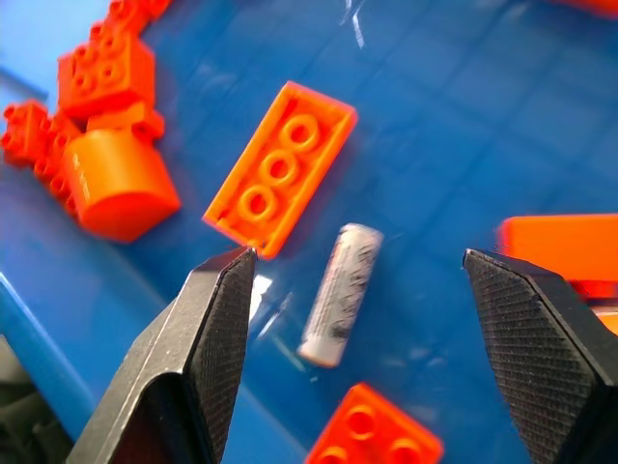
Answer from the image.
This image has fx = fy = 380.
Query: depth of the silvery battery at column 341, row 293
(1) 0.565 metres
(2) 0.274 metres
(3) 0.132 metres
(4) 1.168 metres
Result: (3)
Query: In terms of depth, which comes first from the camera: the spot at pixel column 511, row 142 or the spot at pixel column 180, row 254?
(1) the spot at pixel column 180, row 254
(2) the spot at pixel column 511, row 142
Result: (2)
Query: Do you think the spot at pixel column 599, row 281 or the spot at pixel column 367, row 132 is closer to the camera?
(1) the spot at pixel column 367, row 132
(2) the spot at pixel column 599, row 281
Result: (2)
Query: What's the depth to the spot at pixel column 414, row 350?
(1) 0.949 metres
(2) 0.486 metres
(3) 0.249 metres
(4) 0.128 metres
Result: (4)
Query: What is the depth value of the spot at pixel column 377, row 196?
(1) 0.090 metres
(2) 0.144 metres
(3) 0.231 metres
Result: (2)
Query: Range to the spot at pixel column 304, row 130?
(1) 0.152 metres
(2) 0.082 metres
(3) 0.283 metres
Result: (1)
